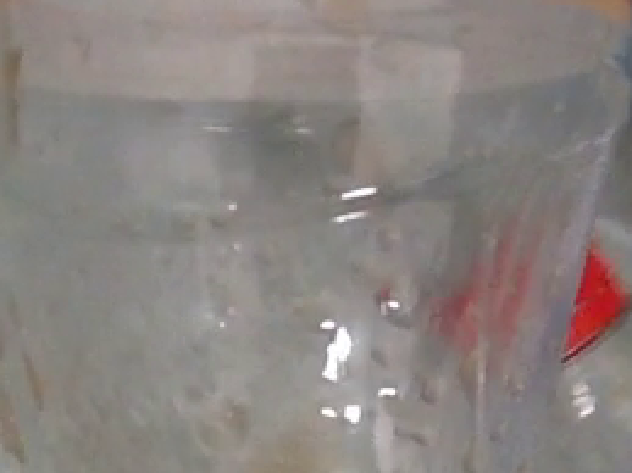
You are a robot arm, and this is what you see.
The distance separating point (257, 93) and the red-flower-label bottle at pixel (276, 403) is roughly two centimetres.
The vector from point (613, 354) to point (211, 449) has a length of sixteen centimetres.
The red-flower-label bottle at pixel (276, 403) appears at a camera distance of six centimetres.
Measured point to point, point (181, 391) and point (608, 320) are twelve centimetres apart.
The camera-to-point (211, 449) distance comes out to six centimetres.
